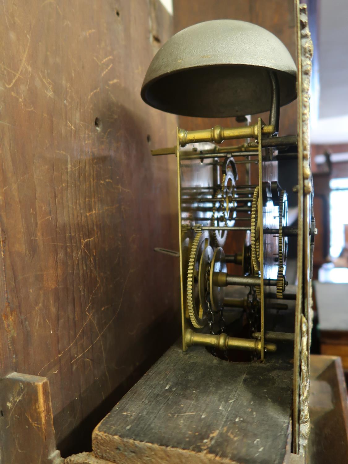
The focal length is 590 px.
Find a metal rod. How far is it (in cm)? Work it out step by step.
Pixel: (222, 134)
Edge pixels: (179, 138), (273, 129)
Size in pixels = sqrt((273 - 179)**2 + (138 - 129)**2) = 94 px
Actual size ~ 6.7 cm
Depth = focal length * actual size / size in pixels = 590 * 6.7 / 94 = 42.1 cm
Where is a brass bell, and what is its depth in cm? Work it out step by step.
Pixel: (219, 71)
Edge pixels: (143, 79), (294, 64)
Size in pixels = sqrt((294 - 143)**2 + (79 - 64)**2) = 152 px
Actual size ~ 11.7 cm
Depth = focal length * actual size / size in pixels = 590 * 11.7 / 152 = 45.4 cm
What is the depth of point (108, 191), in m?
0.467
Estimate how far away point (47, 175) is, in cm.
39.8
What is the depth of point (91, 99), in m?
0.445
